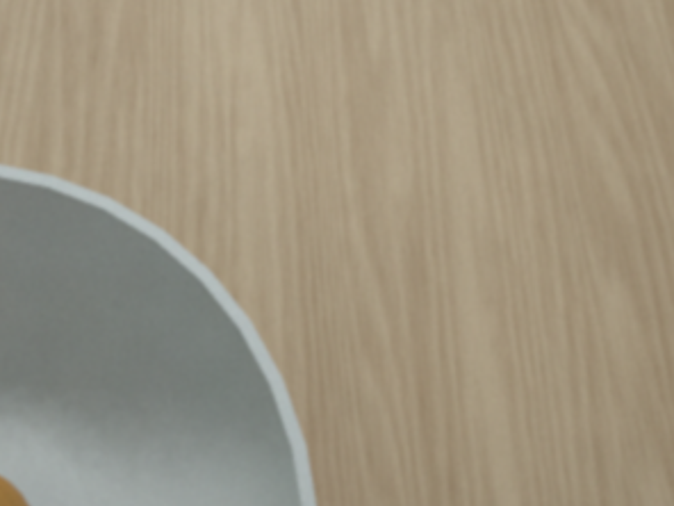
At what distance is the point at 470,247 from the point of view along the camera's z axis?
9.86 inches

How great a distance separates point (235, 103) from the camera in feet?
0.836

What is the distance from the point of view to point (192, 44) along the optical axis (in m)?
0.260

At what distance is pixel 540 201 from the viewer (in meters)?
0.260

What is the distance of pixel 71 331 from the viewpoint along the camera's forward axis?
8.19 inches

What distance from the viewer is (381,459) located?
0.735 feet

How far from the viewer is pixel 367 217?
0.815 feet
